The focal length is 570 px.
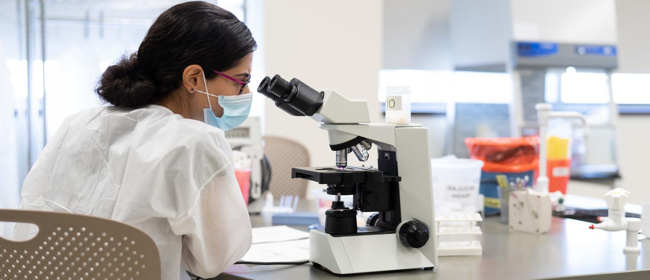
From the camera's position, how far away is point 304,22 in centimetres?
385

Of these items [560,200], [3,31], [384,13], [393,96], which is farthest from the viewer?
[384,13]

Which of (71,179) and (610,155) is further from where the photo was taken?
(610,155)

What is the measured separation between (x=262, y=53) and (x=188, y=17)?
2706 millimetres

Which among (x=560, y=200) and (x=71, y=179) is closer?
(x=71, y=179)

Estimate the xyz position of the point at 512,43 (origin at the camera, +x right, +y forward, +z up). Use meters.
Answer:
(1.25, 3.83, 0.65)

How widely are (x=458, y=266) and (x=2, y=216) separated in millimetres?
929

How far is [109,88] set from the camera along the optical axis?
1.26m

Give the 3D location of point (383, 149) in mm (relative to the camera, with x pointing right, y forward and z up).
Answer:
(139, 1357, -22)

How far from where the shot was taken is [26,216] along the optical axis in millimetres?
860

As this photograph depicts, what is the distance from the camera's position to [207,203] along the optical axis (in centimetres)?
111

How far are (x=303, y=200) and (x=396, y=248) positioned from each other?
1221 millimetres

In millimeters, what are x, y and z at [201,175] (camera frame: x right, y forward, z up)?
(-235, 1090, -68)

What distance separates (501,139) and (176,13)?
1374 millimetres

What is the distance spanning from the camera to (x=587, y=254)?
1.44 m

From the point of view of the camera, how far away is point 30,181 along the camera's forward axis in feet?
3.89

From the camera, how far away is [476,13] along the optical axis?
388cm

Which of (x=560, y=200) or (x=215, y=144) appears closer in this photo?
(x=215, y=144)

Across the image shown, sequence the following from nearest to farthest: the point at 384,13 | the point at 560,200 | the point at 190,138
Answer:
1. the point at 190,138
2. the point at 560,200
3. the point at 384,13

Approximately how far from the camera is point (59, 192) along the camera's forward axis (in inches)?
45.6

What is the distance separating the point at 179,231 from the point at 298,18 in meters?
2.93

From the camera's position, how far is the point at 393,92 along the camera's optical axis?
1336 millimetres

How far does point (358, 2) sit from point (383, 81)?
63 cm
